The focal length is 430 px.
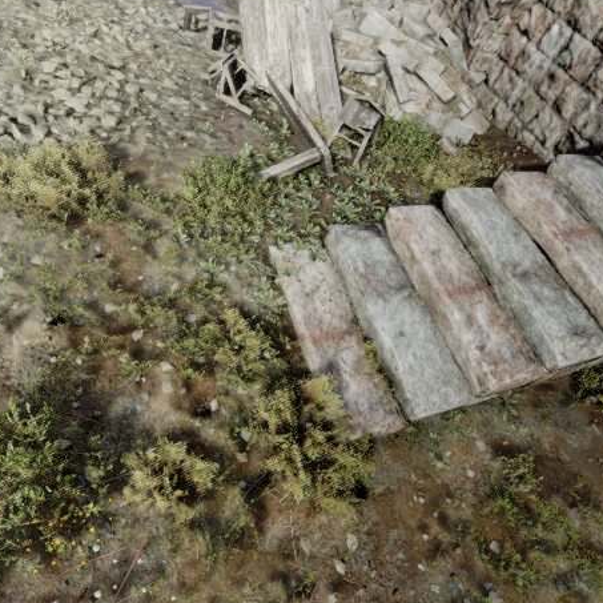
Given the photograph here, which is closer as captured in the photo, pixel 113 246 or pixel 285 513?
pixel 285 513

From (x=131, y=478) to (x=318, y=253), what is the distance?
10.2 feet

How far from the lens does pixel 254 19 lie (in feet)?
22.6

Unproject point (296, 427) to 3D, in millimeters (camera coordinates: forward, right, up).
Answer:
(4043, -62, -1173)

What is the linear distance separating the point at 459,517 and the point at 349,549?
111cm

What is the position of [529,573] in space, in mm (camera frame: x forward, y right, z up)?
(4020, 2012, -2407)

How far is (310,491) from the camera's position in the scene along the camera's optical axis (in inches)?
152

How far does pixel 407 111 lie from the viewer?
784cm

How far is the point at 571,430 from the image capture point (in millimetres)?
4794

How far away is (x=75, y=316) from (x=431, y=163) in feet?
18.5

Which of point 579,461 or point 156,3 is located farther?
point 156,3

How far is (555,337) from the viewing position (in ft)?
14.5

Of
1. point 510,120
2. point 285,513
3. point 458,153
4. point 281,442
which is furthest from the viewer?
point 510,120

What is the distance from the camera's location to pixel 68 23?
6.44m

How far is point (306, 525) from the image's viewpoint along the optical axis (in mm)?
3844

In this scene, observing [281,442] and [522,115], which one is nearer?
[281,442]

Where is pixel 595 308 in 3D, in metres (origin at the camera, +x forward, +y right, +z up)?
(4.71, 3.11, -0.06)

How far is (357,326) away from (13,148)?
4450 millimetres

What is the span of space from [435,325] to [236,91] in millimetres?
4584

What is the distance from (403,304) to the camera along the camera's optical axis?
190 inches

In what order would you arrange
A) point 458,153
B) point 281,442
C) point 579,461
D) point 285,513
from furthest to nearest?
point 458,153 > point 579,461 > point 281,442 > point 285,513

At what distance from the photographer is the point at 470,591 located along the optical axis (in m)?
3.89

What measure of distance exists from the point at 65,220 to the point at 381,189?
416 centimetres
